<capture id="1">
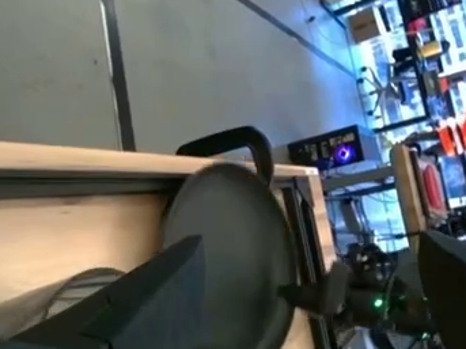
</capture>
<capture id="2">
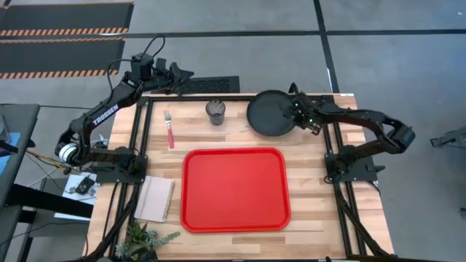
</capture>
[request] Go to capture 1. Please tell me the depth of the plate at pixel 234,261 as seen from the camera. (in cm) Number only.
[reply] 59
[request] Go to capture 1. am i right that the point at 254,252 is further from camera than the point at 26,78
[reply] No
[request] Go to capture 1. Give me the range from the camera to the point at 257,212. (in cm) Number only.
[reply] 66
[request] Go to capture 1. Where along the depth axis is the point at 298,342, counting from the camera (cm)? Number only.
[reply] 69
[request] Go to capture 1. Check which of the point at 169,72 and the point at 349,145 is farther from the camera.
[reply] point at 349,145
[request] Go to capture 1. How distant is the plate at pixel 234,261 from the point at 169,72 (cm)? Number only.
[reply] 158
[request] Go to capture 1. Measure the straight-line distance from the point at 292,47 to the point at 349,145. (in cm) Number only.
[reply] 114
